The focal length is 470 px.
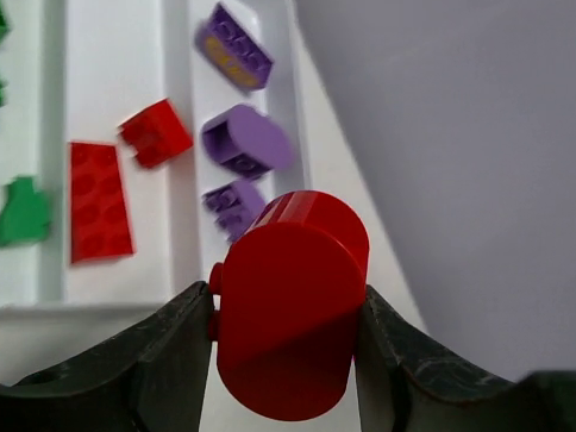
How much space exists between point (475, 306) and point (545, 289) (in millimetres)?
84

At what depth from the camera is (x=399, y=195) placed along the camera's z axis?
55.7 centimetres

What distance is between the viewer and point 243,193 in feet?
1.040

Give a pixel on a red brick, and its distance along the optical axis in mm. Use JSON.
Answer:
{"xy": [290, 274], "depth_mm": 121}

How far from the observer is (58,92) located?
0.247 meters

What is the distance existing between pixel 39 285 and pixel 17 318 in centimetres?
1.9

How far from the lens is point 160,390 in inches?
3.54

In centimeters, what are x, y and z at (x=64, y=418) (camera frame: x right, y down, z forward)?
(-2.7, 2.4, 5.5)

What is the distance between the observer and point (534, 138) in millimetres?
462

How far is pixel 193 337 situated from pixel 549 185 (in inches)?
18.26

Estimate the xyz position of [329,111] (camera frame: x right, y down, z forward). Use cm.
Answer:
(4.4, -11.0, 49.8)

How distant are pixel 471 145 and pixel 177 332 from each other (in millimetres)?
461

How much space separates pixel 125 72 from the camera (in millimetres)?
307

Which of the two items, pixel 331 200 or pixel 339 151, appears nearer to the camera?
pixel 331 200

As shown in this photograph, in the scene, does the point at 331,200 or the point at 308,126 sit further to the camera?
the point at 308,126

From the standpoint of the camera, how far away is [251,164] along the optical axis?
344 mm

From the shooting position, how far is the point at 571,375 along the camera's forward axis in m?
0.033

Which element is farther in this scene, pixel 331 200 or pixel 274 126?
pixel 274 126
